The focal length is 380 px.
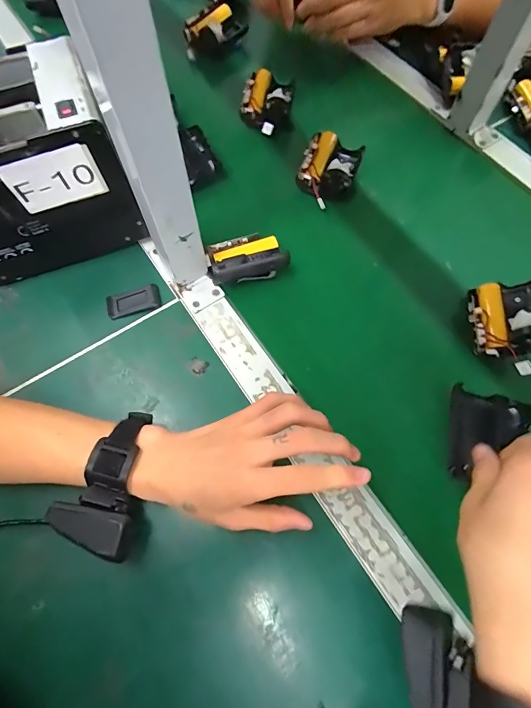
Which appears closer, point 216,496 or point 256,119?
point 216,496

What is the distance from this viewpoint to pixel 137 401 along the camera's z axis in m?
0.366

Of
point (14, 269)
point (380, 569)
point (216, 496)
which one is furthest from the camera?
point (14, 269)

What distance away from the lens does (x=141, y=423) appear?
1.077 feet

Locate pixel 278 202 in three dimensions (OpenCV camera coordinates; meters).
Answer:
(0.020, -0.224, 0.557)

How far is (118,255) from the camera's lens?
16.96 inches

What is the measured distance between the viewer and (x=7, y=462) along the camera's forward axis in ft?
0.973

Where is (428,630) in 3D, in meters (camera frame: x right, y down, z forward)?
(0.099, 0.168, 0.230)

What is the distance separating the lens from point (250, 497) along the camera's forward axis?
0.909 feet

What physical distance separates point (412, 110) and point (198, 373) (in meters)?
0.649

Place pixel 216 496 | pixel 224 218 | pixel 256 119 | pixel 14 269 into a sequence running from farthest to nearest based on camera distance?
pixel 224 218 > pixel 256 119 > pixel 14 269 > pixel 216 496

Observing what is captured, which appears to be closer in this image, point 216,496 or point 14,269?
point 216,496

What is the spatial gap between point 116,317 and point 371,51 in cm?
54.2

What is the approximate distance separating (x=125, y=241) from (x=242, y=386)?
0.212m

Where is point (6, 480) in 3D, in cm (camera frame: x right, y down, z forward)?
(-21.3, 10.4, 31.1)

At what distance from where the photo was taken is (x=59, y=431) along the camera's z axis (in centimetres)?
30.6

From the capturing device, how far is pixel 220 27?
55.8 centimetres

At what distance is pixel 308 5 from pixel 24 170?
426 mm

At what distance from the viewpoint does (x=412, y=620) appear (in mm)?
237

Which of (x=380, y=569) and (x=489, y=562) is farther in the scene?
(x=380, y=569)

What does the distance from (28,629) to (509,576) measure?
346mm

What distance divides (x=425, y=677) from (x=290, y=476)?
136mm

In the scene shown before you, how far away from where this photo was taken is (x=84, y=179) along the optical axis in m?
0.342
